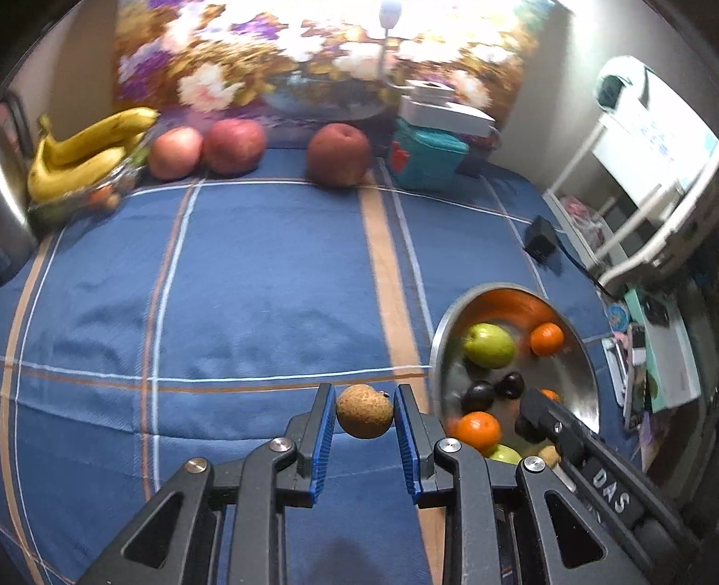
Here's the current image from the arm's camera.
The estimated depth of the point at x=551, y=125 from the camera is 421 mm.
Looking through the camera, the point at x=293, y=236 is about 269 mm away.
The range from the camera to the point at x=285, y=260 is 252 mm.
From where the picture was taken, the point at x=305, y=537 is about 137 mm away.
